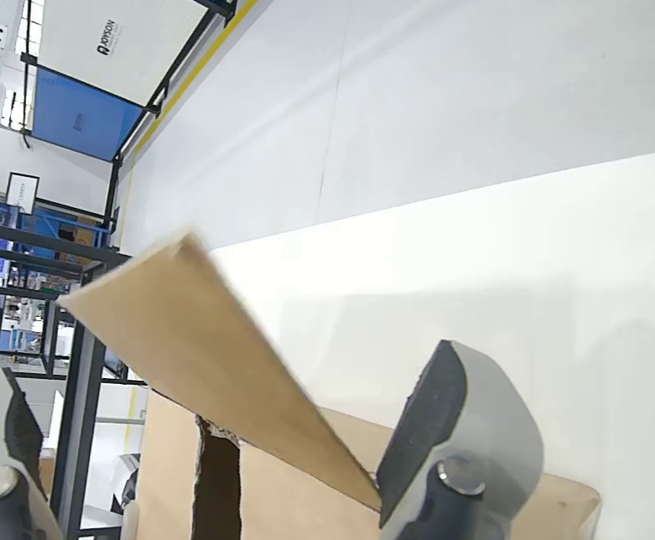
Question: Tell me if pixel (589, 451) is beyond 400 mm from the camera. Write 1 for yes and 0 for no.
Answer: 0

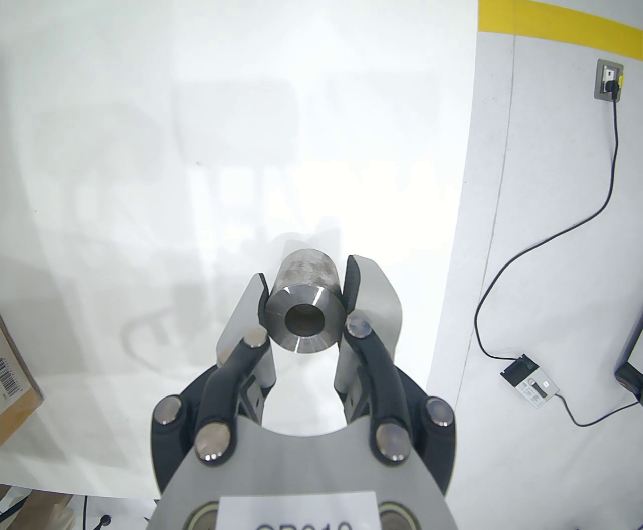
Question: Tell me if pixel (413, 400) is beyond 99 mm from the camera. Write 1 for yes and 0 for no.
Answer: 0

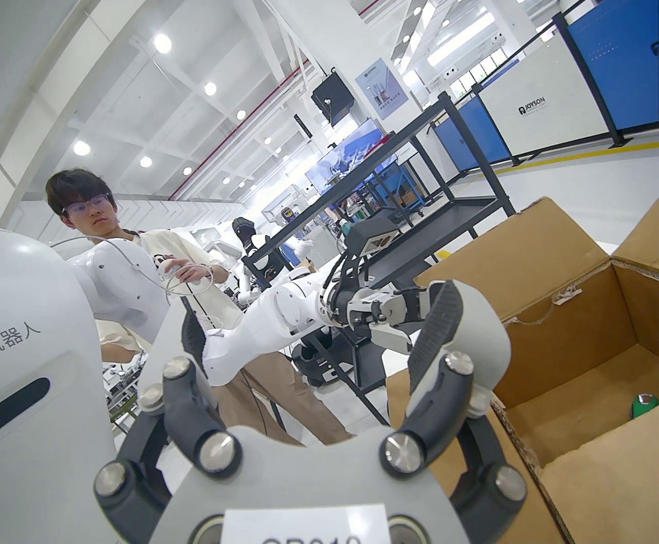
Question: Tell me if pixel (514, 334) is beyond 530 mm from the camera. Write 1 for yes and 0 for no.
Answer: 0

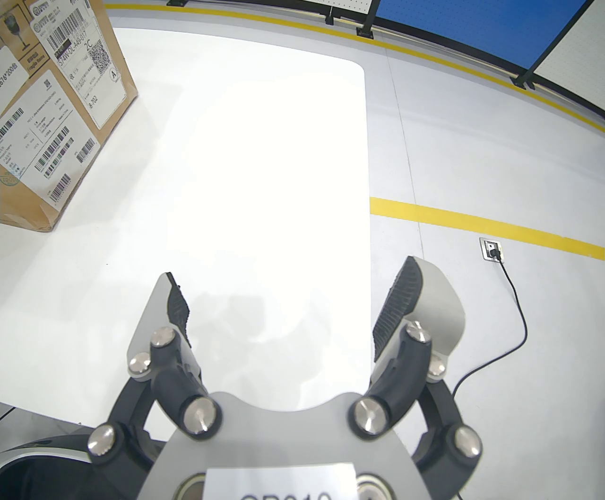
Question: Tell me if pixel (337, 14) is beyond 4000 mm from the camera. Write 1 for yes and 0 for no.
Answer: 0

